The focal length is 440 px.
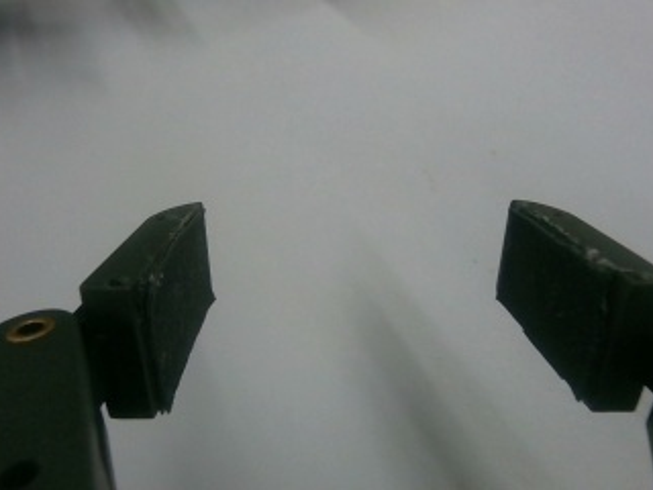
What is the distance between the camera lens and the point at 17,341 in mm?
68

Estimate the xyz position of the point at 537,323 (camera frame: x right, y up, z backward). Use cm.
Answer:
(4.4, -1.7, -9.3)

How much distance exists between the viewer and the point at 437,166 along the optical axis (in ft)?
0.670

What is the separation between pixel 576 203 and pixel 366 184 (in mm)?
88

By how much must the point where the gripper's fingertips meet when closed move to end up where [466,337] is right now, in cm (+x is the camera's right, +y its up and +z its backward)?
(4.2, -2.5, -4.6)

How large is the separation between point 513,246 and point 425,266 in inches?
3.02

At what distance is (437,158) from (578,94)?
80 millimetres

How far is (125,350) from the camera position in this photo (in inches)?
2.86

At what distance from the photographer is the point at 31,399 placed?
0.058 m

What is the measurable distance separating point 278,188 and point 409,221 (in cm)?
6.3

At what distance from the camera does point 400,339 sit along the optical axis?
0.161 m

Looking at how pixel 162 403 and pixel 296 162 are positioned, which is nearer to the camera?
pixel 162 403

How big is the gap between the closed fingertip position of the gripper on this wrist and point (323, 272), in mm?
70

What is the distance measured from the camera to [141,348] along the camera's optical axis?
73 mm

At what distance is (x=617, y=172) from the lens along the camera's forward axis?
0.620ft

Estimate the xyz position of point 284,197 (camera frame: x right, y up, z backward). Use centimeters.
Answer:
(-1.9, 2.2, -20.5)

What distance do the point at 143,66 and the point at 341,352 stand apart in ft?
0.774

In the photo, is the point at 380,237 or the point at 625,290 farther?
the point at 380,237

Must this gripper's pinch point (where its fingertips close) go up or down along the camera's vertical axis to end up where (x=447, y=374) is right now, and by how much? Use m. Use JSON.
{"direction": "down", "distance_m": 0.036}

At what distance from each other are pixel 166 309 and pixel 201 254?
0.023m

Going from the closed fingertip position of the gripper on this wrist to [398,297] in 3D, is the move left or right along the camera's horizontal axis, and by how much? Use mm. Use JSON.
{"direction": "right", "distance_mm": 20}

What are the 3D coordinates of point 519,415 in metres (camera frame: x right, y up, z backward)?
(0.062, -0.054, -0.141)

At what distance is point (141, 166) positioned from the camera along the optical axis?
0.760 feet

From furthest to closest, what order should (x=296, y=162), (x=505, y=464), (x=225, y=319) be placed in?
(x=296, y=162) > (x=225, y=319) > (x=505, y=464)

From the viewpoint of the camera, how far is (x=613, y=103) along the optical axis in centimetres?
21.2

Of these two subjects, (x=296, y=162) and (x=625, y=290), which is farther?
(x=296, y=162)

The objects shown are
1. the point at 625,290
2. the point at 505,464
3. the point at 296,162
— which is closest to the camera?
the point at 625,290
